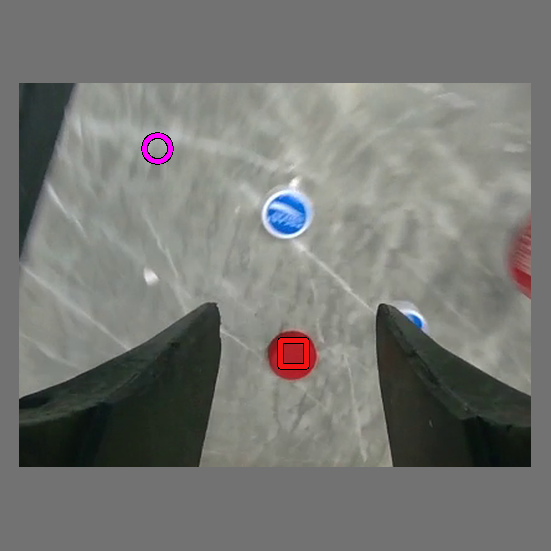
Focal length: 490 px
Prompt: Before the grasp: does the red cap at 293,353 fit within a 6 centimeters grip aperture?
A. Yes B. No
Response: A

